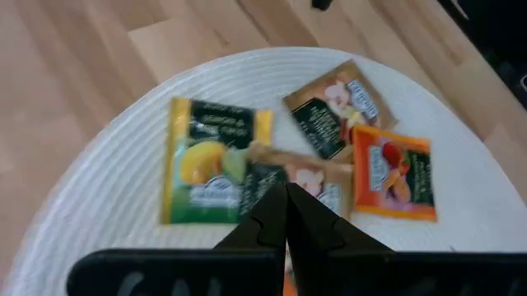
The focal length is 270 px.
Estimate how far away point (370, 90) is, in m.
0.214
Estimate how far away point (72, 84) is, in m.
0.160
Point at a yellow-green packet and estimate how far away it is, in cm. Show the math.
Position in the image: (215, 128)
Opposite edges: (210, 222), (222, 105)
Apparent span = √((222 − 210)² + (222 − 105)²) = 118 px
Physical span ≈ 7.4 cm
Distance from the camera = focal length × physical span / apparent span = 270 × 7.4 / 118 = 16.9 cm
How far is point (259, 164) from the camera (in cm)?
17.1
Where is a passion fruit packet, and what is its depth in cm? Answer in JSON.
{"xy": [339, 102], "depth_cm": 20.3}
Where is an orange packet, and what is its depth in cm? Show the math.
Position in the image: (394, 190)
Opposite edges: (393, 133), (396, 217)
Apparent span = √((396 − 393)² + (217 − 133)²) = 84 px
Physical span ≈ 6.5 cm
Distance from the camera = focal length × physical span / apparent span = 270 × 6.5 / 84 = 20.9 cm
